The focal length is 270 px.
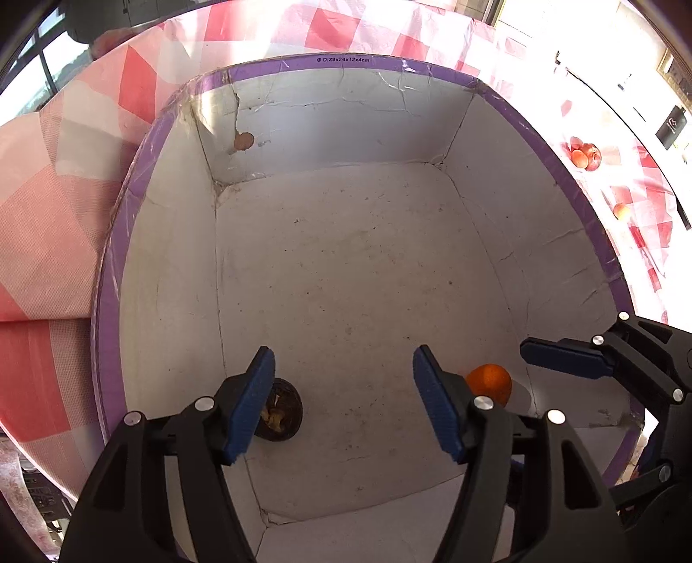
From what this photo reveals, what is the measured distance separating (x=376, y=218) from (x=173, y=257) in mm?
163

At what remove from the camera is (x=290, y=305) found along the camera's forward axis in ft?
0.62

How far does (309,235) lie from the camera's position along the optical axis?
0.697 feet

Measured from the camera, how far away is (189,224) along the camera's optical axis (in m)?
0.15

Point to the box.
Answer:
(562, 243)

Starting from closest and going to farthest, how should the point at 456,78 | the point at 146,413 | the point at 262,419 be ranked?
1. the point at 146,413
2. the point at 262,419
3. the point at 456,78

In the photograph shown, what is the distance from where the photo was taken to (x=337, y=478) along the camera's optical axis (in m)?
0.15

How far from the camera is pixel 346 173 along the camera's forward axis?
24.0 centimetres

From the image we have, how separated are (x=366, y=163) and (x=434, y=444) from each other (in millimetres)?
254

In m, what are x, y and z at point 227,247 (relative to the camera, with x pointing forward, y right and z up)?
(0.200, -0.095, 0.030)

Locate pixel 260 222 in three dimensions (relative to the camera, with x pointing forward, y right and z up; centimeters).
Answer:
(21.2, -7.1, 5.2)

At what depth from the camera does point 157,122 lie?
3.88 inches

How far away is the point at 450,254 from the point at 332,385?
14.6 cm

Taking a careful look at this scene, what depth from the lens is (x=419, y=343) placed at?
19.0cm

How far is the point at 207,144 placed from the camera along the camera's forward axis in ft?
0.56

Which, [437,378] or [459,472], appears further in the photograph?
[459,472]

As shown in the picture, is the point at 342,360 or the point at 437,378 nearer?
the point at 437,378

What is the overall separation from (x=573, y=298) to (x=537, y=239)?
0.05 metres
